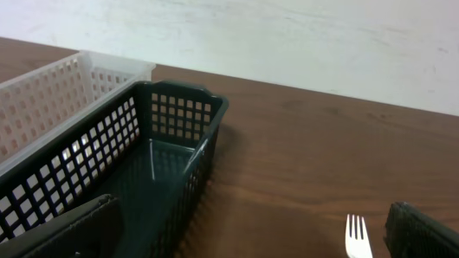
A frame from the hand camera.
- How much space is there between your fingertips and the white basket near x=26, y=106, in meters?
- approx. 0.371 meters
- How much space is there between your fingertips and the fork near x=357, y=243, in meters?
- approx. 0.243 meters
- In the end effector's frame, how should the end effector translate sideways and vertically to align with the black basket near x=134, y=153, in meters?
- 0.153 meters left and 0.120 meters down
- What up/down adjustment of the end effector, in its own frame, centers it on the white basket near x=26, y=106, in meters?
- 0.057 meters down
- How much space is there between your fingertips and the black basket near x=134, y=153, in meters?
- approx. 0.306 meters
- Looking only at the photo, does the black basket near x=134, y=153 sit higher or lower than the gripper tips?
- higher
